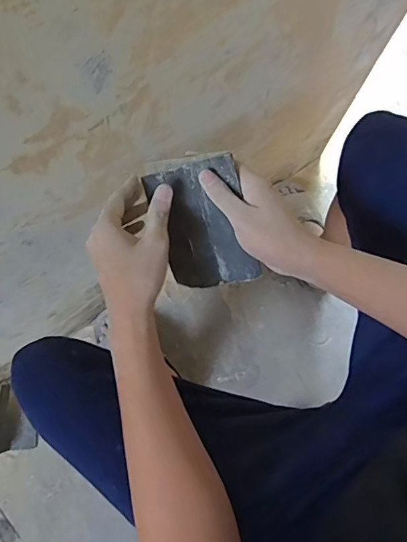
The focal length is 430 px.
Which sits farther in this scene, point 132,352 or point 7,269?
point 7,269

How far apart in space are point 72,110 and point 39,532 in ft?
2.848

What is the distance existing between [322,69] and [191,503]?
59.5 centimetres

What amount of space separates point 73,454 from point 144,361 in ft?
0.502

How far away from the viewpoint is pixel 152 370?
39.5cm

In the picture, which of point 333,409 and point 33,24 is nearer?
point 33,24

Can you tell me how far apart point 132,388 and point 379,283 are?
24.7 centimetres

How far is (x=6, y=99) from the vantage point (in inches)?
11.63

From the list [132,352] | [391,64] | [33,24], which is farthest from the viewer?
[391,64]

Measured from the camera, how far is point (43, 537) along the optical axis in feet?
2.863

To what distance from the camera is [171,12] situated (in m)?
0.334

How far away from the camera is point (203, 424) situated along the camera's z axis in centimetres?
48.3

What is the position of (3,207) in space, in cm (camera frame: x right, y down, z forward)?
(-18.8, -6.0, 39.5)

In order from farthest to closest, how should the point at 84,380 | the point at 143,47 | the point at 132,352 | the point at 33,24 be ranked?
the point at 84,380 > the point at 132,352 > the point at 143,47 > the point at 33,24

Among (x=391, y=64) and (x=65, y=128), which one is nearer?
(x=65, y=128)

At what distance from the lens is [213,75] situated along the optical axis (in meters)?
0.455

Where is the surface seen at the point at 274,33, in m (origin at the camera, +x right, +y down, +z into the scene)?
(0.076, -0.260, 0.469)

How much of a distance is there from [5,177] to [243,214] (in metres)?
0.221

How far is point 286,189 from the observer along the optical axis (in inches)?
41.25

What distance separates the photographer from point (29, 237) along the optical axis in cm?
47.0

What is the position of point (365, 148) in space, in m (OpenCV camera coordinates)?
(0.191, -0.148, 0.524)

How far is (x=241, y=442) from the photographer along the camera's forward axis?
47.6 centimetres

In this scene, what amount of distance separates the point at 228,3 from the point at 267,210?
0.617 feet
